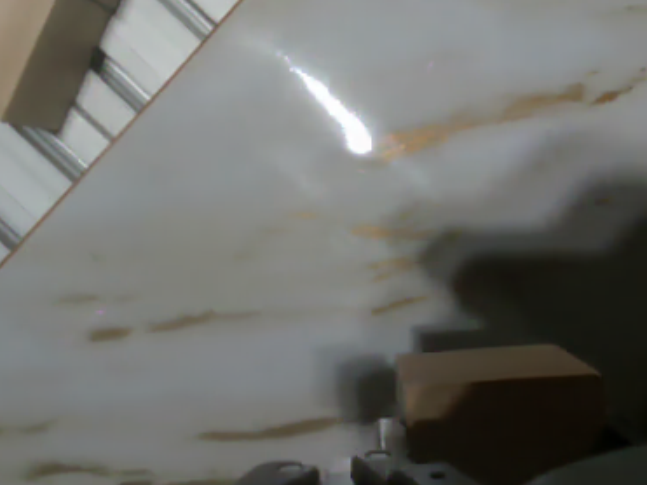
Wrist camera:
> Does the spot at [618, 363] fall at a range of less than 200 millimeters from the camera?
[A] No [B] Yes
[A]
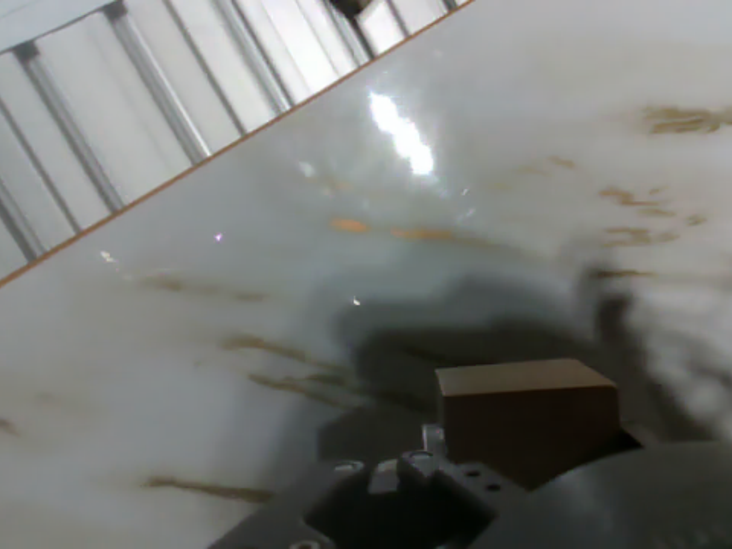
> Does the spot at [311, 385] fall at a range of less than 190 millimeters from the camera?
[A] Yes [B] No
[B]
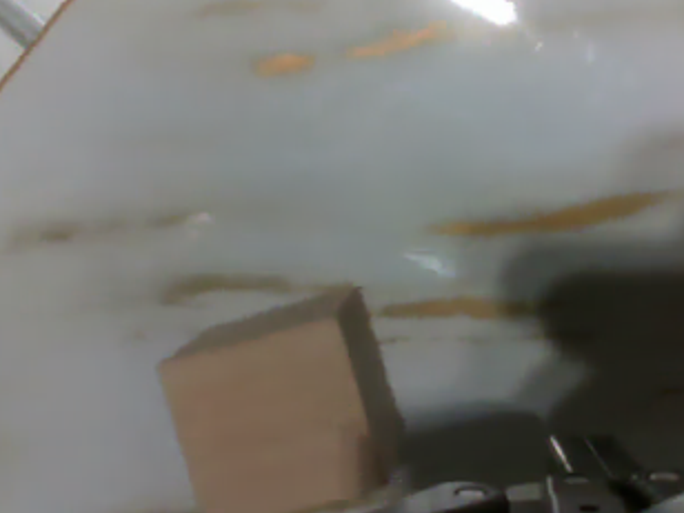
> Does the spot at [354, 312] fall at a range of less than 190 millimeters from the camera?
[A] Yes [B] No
[B]
